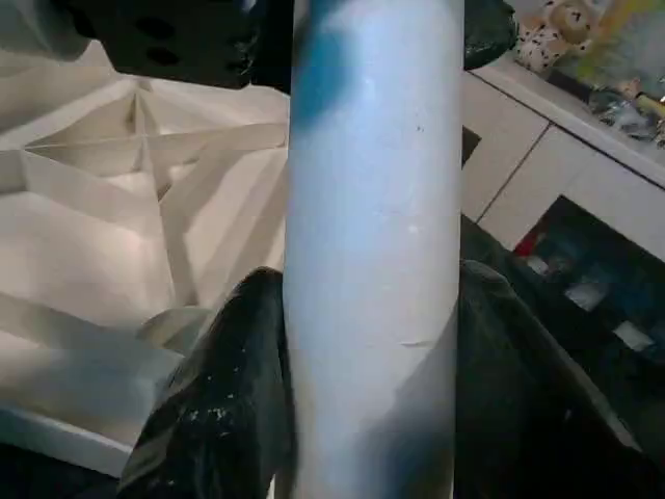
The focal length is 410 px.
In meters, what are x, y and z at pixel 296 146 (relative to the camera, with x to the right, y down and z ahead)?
(-0.009, -0.025, 0.092)

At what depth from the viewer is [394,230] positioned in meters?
0.08

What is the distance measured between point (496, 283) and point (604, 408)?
0.108ft

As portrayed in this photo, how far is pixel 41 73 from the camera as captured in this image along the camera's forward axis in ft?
1.27

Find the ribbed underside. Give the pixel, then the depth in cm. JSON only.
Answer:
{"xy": [125, 208], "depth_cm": 31.8}

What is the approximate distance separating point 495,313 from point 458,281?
14 mm

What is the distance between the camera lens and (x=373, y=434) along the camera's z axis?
8.2cm

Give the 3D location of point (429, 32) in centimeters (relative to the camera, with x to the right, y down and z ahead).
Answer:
(1.9, -4.6, 8.4)

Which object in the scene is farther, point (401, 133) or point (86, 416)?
point (86, 416)

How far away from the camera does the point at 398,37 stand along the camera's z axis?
0.268 feet

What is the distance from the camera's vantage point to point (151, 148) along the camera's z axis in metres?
0.38

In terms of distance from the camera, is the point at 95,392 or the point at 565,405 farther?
the point at 95,392

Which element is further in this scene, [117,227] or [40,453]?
[117,227]

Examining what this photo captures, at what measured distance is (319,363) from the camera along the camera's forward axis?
0.280 ft

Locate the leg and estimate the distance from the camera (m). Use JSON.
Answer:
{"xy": [374, 251], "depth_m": 0.082}

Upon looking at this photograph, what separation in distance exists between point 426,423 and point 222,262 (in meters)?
0.27

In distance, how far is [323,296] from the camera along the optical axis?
85 millimetres

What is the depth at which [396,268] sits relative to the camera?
8.2 cm
